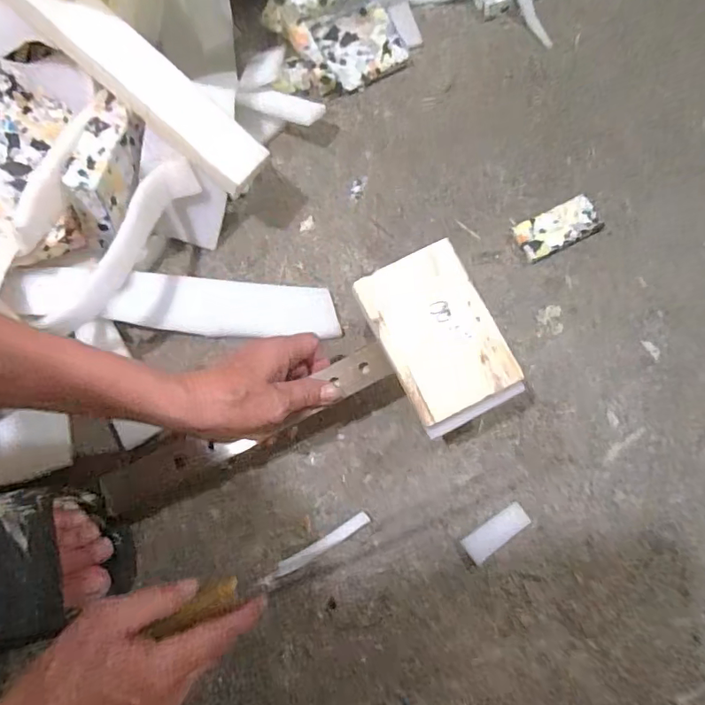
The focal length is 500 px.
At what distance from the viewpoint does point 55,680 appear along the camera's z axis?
0.944 feet

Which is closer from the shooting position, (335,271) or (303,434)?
(303,434)

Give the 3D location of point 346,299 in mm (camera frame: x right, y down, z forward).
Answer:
(-6, -55, 523)

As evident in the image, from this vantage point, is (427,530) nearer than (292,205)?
Yes

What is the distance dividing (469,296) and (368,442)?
0.166 m

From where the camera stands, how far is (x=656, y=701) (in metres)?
0.410

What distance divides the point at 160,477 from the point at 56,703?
202 mm

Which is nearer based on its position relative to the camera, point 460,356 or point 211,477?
point 460,356

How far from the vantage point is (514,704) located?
411mm

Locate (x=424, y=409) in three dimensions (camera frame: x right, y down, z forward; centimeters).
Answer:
(5.9, 4.7, 41.0)

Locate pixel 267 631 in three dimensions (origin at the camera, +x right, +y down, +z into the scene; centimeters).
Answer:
(-7.2, 23.9, 43.0)

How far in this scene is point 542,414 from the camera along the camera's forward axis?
0.481 meters

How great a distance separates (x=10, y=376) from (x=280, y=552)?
26.1 centimetres

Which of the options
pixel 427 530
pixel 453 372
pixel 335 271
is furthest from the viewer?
pixel 335 271

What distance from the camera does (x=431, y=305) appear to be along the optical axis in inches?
16.58

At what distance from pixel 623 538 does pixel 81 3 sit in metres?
0.667

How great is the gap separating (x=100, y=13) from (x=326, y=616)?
559 millimetres

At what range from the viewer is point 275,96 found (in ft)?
1.855

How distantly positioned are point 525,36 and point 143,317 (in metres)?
0.573

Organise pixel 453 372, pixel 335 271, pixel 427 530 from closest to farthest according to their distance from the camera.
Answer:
pixel 453 372 → pixel 427 530 → pixel 335 271

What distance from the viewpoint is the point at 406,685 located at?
1.370 ft

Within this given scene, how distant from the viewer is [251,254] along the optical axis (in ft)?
1.769

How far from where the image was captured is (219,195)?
50.7 cm
